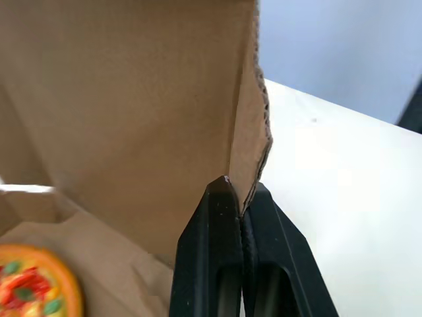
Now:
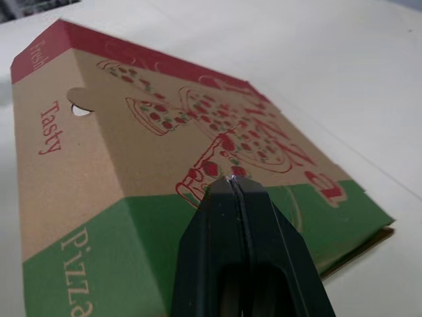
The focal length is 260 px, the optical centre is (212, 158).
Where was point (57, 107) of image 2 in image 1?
out of view
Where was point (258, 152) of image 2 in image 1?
out of view
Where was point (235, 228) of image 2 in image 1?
on the gripper
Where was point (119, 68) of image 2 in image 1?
out of view
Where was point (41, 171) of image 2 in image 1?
out of view
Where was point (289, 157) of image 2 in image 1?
out of view
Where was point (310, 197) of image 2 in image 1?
out of view
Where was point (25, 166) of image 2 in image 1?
out of view
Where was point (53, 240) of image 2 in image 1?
out of view
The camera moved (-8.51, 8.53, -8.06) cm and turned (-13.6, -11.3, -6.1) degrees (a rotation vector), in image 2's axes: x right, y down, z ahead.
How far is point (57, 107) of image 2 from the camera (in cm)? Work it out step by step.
Match in image 1: out of view, so can't triangulate
Depth ≈ 13.3 cm
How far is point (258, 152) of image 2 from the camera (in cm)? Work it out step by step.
Match in image 1: out of view, so can't triangulate
Depth ≈ 17.9 cm
